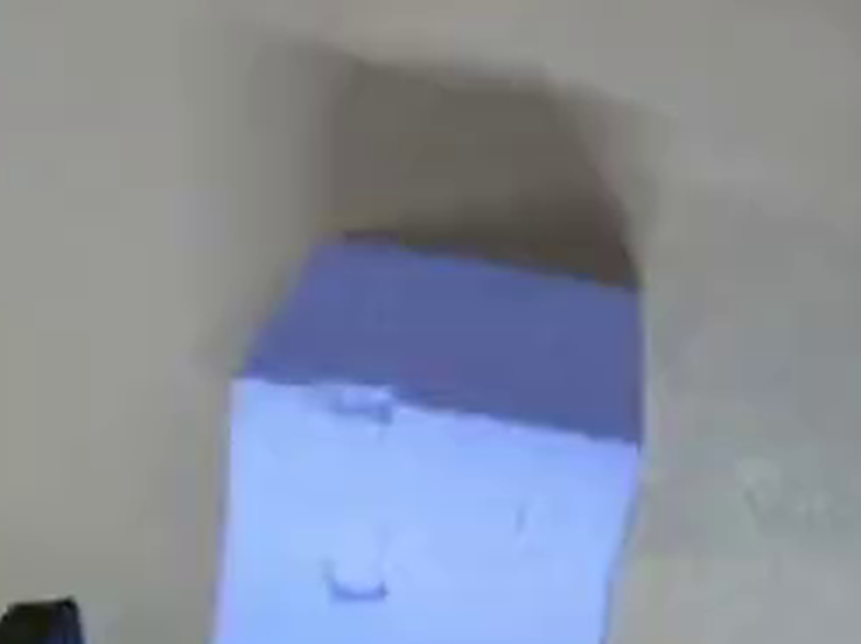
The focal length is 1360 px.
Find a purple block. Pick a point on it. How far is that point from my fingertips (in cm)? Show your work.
Where the fingertips would meet: at (497, 614), depth: about 15.6 cm
Purple block: at (439, 411), depth: about 18.1 cm
Forward = object depth - fingertip depth = 18.1 - 15.6 = 2.5 cm
Right of the fingertips: about -0.9 cm
Down from the fingertips: about -1.8 cm
Straight-line distance = sqrt(forward^2 + right^2 + down^2) = sqrt(2.5^2 + (-0.9)^2 + (-1.8)^2) = 3.2 cm
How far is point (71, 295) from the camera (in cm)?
25.3
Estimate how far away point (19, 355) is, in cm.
25.6
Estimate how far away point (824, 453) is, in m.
0.254
